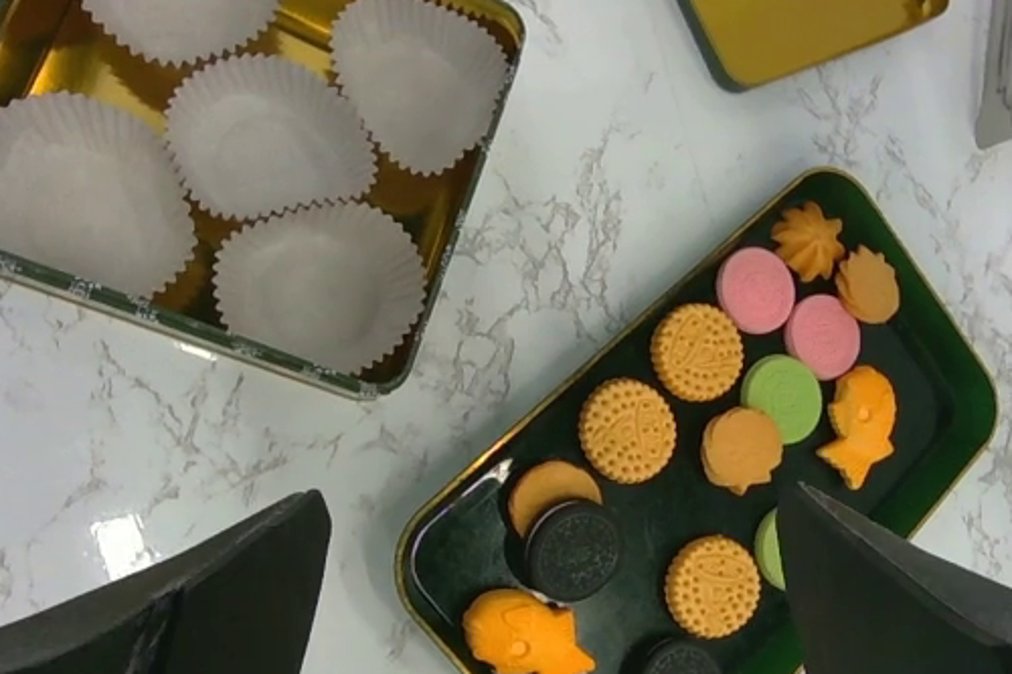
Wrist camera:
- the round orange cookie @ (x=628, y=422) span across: 4.7 cm.
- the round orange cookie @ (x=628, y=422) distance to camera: 37.0 cm.
